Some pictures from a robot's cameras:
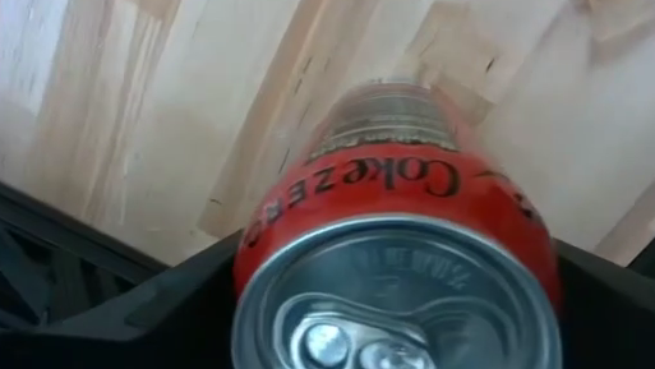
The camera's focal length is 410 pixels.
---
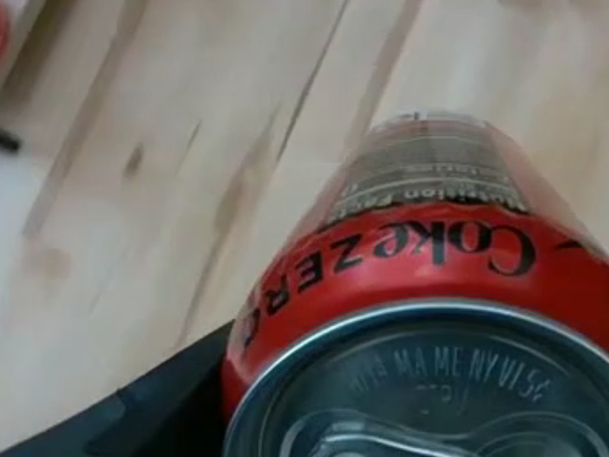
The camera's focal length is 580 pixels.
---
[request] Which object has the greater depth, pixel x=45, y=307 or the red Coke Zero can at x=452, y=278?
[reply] pixel x=45, y=307
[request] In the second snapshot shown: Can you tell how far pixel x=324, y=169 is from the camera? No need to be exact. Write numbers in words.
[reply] fourteen inches
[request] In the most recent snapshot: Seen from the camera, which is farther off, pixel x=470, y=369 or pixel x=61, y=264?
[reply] pixel x=61, y=264
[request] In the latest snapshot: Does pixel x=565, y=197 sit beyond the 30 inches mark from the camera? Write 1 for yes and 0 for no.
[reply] 0
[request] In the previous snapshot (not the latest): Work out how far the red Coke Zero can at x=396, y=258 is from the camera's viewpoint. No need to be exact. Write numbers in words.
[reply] three inches
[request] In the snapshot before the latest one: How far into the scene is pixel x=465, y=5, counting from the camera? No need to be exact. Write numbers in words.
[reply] six inches
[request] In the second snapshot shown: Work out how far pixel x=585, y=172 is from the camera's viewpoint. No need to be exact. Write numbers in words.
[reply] thirteen inches
